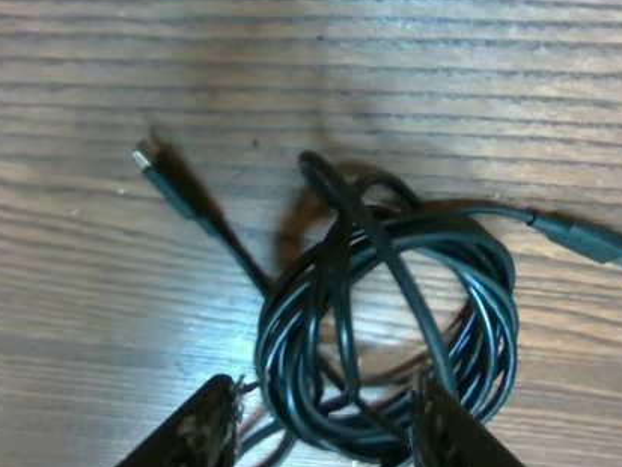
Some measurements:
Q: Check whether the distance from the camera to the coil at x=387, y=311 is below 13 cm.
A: No
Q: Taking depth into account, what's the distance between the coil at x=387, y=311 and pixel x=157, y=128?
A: 11.1 cm
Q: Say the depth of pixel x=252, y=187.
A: 17.6 cm
